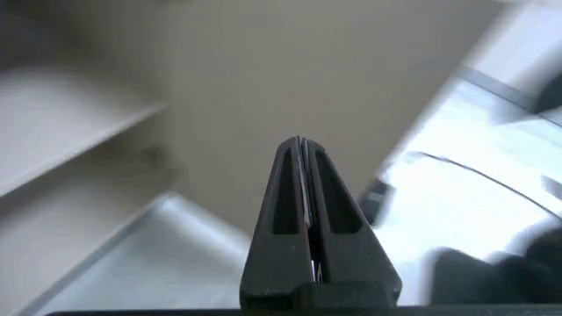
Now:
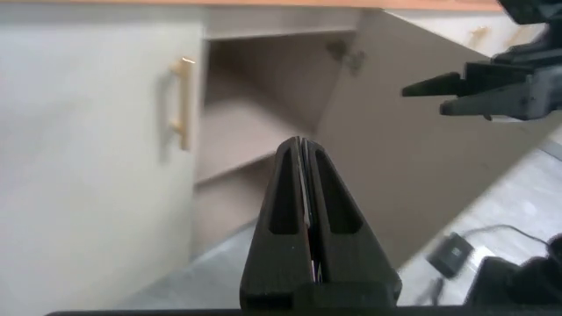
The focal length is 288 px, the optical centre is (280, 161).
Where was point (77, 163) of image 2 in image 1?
out of view
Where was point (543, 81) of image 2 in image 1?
out of view
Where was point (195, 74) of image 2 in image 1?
out of view
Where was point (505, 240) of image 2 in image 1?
[423, 169]
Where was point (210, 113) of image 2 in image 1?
out of view
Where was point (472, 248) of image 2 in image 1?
[394, 189]
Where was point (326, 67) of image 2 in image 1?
out of view
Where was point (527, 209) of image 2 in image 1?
[438, 132]
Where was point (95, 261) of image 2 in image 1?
out of view
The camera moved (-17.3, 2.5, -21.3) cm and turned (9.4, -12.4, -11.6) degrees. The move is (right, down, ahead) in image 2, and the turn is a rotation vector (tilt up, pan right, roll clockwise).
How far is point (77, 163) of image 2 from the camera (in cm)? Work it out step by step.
Match in image 1: out of view, so can't triangulate
Estimated depth: about 33.6 cm
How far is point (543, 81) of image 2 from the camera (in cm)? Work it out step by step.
Match in image 1: out of view, so can't triangulate
Estimated depth: about 25.4 cm
